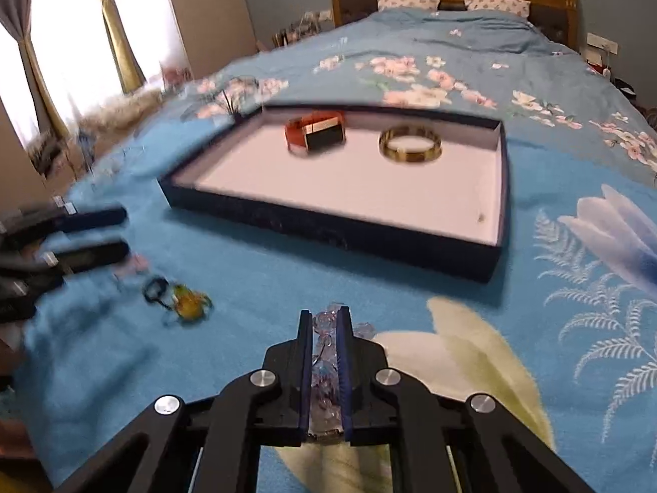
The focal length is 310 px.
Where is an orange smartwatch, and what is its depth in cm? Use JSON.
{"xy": [321, 130], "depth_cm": 30.0}
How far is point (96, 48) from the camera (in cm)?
158.2
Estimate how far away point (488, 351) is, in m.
0.138
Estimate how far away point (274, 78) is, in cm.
97.5
